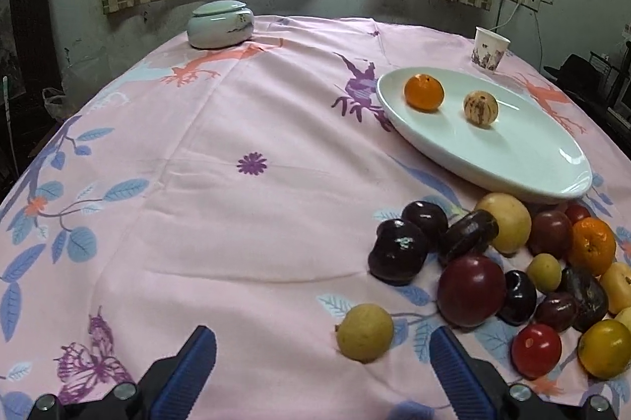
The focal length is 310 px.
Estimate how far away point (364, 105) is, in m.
0.320
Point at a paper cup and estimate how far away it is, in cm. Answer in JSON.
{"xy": [492, 49], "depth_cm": 42.4}
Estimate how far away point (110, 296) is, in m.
0.151
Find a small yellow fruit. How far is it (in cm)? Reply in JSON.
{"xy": [365, 332], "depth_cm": 14.0}
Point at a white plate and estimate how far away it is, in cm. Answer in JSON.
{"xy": [523, 162], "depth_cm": 26.6}
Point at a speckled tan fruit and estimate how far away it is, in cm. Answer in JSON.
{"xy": [481, 108], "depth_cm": 28.6}
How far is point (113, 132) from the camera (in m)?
0.271
